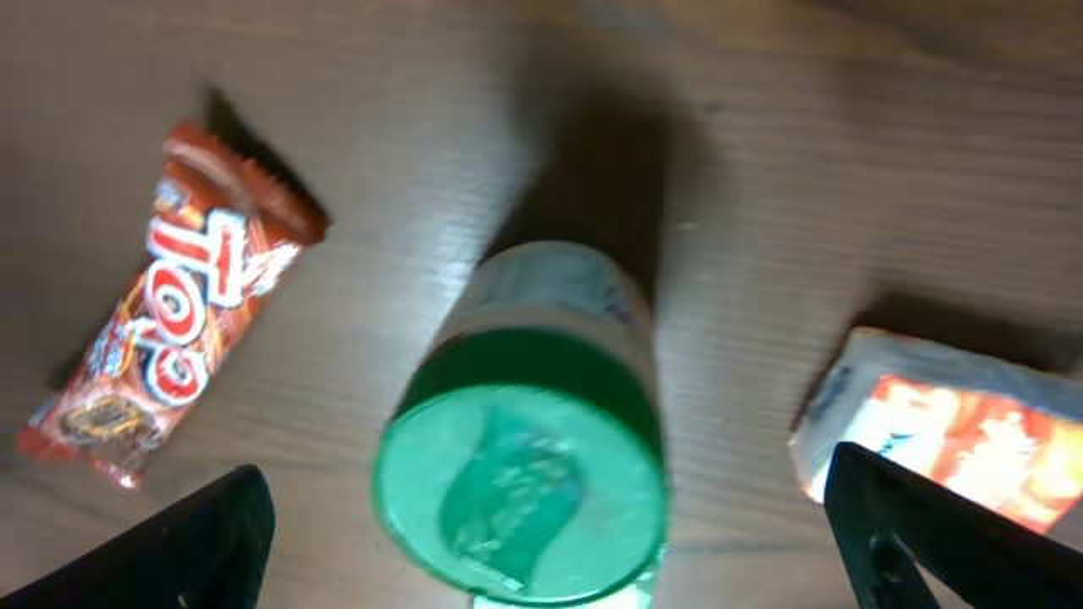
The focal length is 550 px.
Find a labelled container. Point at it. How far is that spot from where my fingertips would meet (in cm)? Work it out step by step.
Where the fingertips would meet: pixel (535, 503), depth ≈ 9.5 cm
Labelled container: pixel (520, 476), depth ≈ 11.5 cm
Ahead = object depth − fingertip depth = 11.5 − 9.5 = 2.0 cm
Right of the fingertips ≈ -0.3 cm
Down from the fingertips ≈ 0.2 cm
Straight-line distance = √(ahead² + right² + down²) = √(2.0² + (-0.3)² + 0.2²) = 2.0 cm
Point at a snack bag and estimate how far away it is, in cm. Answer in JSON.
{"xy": [230, 229], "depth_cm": 16.9}
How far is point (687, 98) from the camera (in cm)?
15.5
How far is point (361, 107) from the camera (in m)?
0.168
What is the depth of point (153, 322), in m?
0.191
